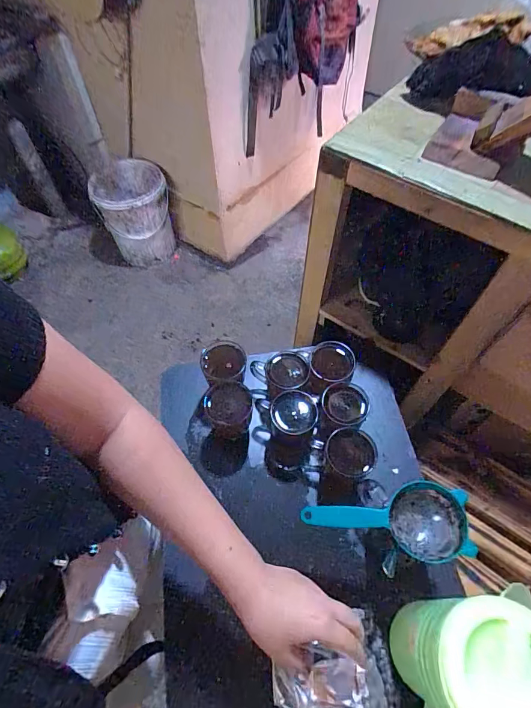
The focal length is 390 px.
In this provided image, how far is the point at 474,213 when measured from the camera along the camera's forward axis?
0.488 metres

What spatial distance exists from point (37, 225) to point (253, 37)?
1247mm

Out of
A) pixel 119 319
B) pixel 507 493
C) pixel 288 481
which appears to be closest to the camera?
pixel 288 481

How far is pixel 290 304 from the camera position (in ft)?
5.485

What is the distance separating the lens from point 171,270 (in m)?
1.723

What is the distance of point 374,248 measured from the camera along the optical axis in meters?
0.655

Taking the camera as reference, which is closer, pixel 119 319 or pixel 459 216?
pixel 459 216

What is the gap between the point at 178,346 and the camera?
1.537m

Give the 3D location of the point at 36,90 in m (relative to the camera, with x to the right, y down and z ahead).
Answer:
(-0.854, -0.985, 1.444)

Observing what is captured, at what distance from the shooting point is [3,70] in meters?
1.397

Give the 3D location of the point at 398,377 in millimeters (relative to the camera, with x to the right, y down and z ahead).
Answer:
(269, 48, 782)

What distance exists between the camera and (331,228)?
2.161ft

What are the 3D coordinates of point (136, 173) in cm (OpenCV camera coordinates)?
(-51.2, -71.5, 153.6)

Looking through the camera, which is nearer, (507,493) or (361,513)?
(361,513)

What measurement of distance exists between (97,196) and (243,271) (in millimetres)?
647

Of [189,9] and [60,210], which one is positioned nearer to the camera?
[189,9]

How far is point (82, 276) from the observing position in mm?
1663

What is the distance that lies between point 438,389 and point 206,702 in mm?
598

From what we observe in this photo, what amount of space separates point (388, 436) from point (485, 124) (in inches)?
18.00

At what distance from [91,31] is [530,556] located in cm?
175.5

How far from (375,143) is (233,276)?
1.239m

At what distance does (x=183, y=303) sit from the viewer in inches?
66.19

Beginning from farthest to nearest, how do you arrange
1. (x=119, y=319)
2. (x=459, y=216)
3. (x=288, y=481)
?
(x=119, y=319) → (x=288, y=481) → (x=459, y=216)
